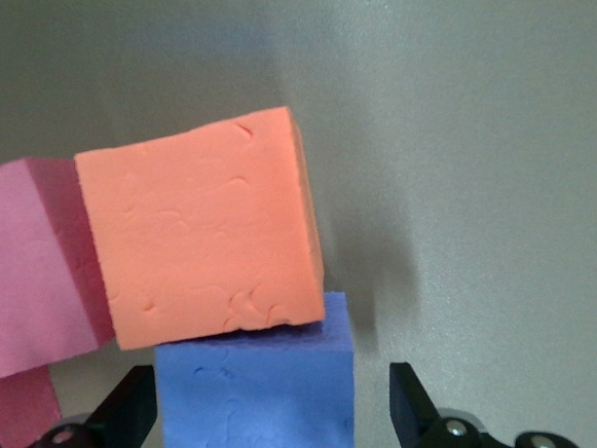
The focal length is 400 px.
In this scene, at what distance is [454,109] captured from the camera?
0.518 ft

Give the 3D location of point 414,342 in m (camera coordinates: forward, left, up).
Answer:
(0.171, -0.050, -0.051)

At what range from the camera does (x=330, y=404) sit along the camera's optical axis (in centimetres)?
11.1

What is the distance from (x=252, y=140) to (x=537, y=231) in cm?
12.6

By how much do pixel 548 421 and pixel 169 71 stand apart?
8.69 inches

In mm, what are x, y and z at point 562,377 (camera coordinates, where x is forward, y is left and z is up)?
(169, -114, -66)

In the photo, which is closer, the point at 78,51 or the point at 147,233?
the point at 147,233

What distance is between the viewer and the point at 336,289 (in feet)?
0.557

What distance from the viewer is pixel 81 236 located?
120 millimetres

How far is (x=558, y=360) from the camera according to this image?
6.62 inches

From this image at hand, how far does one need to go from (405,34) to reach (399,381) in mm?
130

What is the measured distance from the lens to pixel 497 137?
0.519 ft

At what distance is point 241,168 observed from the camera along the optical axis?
107mm

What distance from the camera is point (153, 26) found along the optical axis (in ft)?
0.528

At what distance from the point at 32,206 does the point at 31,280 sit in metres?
0.021

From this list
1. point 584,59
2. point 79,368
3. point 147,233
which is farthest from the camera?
point 79,368

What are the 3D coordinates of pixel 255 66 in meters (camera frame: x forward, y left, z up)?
(0.160, 0.017, 0.064)

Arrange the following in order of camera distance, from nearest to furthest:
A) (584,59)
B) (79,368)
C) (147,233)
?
(147,233) → (584,59) → (79,368)

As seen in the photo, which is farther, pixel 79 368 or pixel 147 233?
pixel 79 368

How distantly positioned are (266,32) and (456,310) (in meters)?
0.139

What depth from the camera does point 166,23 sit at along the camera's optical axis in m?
0.160

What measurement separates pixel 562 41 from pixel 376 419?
6.83 inches

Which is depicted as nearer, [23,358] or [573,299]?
[23,358]
